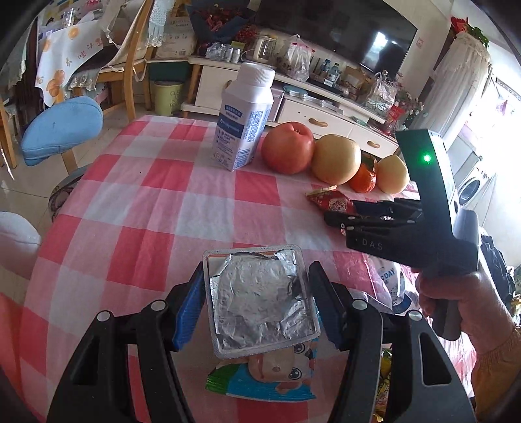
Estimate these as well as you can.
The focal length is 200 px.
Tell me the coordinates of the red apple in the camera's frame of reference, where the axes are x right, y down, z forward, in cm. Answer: (3.4, -8.9, 24.5)
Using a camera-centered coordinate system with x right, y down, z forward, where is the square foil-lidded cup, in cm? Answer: (-0.1, 4.6, 10.1)
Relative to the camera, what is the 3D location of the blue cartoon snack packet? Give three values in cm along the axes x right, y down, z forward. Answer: (1.1, 9.9, 9.5)
